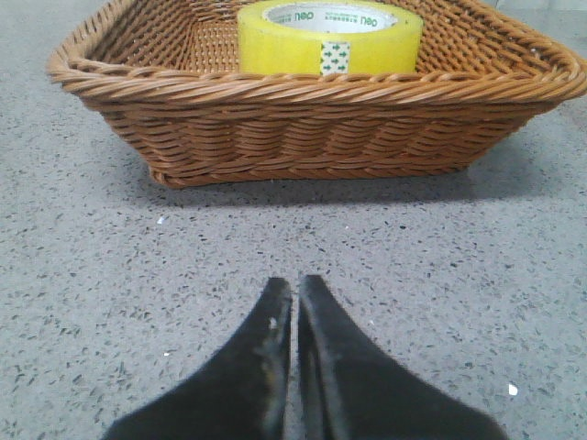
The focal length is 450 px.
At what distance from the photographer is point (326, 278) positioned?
0.613 ft

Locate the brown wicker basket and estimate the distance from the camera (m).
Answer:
(312, 127), 0.202 m

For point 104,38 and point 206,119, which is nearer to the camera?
point 206,119

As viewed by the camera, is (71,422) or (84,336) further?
(84,336)

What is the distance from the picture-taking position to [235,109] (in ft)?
0.61

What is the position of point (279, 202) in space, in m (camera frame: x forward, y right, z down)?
(0.229, -0.007, 0.000)

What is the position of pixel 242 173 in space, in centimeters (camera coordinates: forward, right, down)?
(23.2, -2.6, -1.4)

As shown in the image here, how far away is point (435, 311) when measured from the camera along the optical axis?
17.4cm

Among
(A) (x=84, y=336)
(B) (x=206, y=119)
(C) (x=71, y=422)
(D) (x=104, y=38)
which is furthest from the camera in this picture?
(D) (x=104, y=38)

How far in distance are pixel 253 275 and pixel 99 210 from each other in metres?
0.09

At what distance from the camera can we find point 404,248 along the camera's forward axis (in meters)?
0.20

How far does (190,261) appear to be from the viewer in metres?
0.19

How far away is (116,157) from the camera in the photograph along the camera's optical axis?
260mm

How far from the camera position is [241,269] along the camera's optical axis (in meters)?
0.19

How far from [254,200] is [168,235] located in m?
0.05

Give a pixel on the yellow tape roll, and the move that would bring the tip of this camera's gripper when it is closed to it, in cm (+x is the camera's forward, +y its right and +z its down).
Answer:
(329, 38), offset (11.8, 1.9, -11.8)

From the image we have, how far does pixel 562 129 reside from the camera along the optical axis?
0.31 metres

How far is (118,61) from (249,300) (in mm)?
153

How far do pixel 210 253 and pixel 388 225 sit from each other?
3.33 inches
